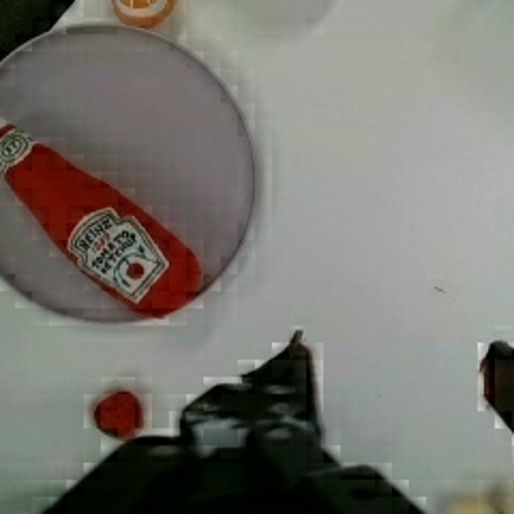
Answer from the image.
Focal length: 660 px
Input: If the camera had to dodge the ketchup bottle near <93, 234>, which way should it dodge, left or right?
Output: right
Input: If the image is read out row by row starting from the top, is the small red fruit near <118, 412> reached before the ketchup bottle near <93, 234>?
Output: no
